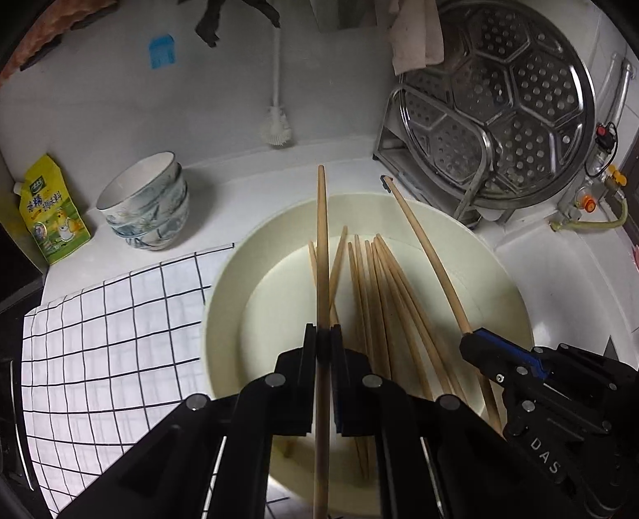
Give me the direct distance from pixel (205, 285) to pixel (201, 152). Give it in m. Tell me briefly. Straight-line distance, pixel (205, 285) to pixel (201, 152): 0.212 m.
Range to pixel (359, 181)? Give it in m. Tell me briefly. Pixel (359, 181) sits 0.405 m from the camera.
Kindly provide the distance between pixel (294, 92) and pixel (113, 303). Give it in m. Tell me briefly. The vector from pixel (294, 92) to pixel (113, 303) has a length of 0.381 m.
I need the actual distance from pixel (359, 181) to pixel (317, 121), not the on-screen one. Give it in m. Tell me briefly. The straight-line distance between pixel (359, 181) and pixel (317, 121) is 0.124 m.
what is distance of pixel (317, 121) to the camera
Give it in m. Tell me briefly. The distance from the camera to pixel (317, 121) is 0.371 m.
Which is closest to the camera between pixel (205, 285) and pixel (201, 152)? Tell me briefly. Of pixel (205, 285) and pixel (201, 152), nearest the camera position is pixel (205, 285).
